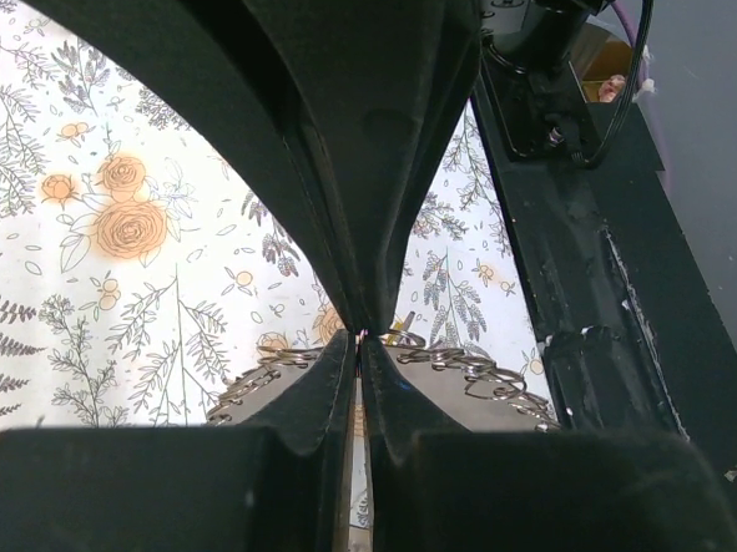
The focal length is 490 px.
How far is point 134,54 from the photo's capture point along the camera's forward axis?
6.6 centimetres

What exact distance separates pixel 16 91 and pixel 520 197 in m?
0.35

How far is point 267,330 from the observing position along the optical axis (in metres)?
0.28

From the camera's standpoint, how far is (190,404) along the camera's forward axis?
255mm

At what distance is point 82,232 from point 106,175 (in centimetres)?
4.2

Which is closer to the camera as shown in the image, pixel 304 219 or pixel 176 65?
pixel 176 65

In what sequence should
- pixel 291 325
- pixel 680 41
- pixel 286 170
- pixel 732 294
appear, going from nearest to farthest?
pixel 286 170
pixel 291 325
pixel 732 294
pixel 680 41

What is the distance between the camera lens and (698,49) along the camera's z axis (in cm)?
41.6

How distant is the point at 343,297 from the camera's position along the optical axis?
0.12 meters

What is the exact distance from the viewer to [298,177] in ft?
0.29

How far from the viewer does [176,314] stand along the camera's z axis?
0.27m

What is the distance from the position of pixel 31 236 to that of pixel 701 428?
1.330 ft

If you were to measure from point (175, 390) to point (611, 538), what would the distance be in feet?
0.85

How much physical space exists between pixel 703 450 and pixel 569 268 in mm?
126

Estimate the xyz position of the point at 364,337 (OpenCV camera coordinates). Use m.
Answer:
(-0.001, 0.017, 0.137)

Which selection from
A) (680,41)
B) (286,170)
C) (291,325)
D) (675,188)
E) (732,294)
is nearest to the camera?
(286,170)

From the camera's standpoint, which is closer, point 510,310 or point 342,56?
point 342,56

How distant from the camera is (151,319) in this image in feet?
0.89

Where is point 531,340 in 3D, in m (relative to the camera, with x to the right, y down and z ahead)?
(0.096, 0.038, 0.288)

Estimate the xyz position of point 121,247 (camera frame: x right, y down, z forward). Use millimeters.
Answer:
(-147, -17, 288)

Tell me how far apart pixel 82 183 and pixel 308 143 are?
0.28 metres

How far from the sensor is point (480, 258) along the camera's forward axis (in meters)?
0.31

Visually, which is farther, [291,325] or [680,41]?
[680,41]
